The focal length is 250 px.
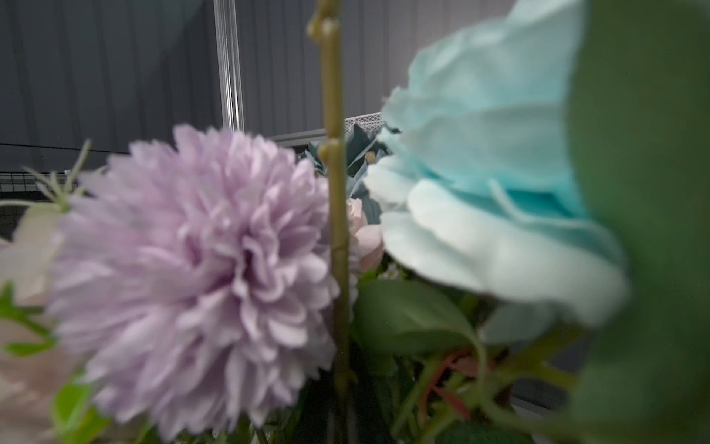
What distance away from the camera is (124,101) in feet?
1.775

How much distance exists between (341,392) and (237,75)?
0.811 m

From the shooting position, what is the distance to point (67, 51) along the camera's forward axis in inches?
18.32

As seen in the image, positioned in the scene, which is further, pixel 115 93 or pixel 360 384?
pixel 115 93

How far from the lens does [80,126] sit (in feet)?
1.608

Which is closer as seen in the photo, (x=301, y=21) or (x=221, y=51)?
(x=301, y=21)

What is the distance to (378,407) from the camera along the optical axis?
0.213 ft

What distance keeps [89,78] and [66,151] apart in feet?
0.469

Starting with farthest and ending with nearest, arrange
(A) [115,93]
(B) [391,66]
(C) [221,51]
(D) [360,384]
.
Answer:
(C) [221,51] > (A) [115,93] > (B) [391,66] > (D) [360,384]

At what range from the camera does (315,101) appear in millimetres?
578

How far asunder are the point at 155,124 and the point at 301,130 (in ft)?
1.133

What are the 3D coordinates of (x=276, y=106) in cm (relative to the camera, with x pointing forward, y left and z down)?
(64.9, 17.6, -27.3)

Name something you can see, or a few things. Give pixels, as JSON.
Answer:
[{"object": "aqua bloom", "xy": [499, 192]}, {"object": "lilac bloom", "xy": [199, 277]}]

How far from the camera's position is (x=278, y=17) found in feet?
1.951

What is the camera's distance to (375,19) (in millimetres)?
467

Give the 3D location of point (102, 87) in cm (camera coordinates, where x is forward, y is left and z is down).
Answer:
(51.1, 49.7, -25.2)

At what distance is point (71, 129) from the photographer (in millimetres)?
481

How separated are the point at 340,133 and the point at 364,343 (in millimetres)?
65
